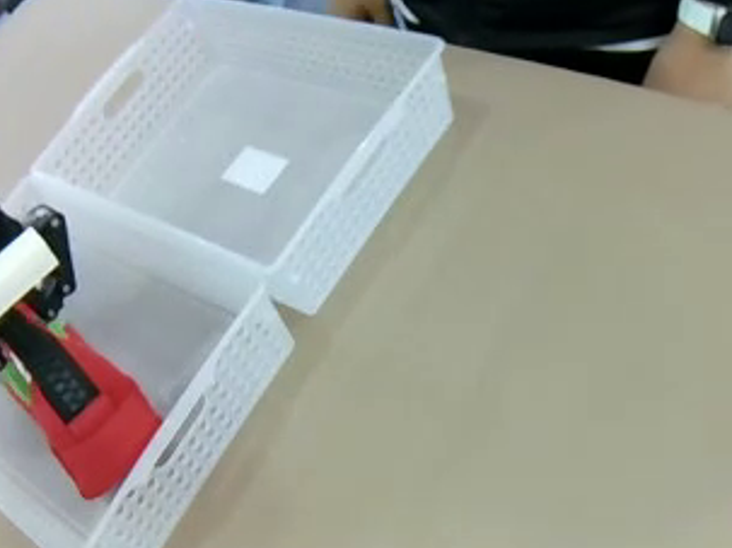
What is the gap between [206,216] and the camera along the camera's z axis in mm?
698

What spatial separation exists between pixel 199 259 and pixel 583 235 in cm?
25.7

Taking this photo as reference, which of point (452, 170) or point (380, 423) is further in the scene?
point (452, 170)

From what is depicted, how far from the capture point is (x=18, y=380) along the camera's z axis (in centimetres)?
55.1

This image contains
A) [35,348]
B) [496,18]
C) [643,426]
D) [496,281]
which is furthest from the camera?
[496,18]

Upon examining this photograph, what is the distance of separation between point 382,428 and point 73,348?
0.677ft

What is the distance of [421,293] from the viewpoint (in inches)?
23.03

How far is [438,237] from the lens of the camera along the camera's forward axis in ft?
1.985

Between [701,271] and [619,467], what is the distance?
13.9 centimetres

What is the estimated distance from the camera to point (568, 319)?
0.535 m

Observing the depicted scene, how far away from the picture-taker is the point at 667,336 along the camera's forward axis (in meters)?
0.505

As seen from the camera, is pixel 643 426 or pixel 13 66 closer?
pixel 643 426

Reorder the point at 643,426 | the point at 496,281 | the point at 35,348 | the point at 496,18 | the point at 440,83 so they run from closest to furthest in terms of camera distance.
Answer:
the point at 643,426
the point at 35,348
the point at 496,281
the point at 440,83
the point at 496,18

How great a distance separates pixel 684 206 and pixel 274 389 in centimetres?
29.9

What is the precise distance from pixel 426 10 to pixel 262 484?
1.527 feet

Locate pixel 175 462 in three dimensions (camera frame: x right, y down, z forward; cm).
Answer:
(-11.9, 11.3, 52.3)

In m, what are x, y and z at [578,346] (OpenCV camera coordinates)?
(0.129, 0.043, 0.523)

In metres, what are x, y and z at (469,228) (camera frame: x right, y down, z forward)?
(0.071, -0.032, 0.601)

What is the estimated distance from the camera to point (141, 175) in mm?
757

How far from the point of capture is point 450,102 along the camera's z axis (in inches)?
26.53

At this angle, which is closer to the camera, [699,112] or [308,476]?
[308,476]

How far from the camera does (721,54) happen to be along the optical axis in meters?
0.653

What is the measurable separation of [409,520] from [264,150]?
0.344 meters
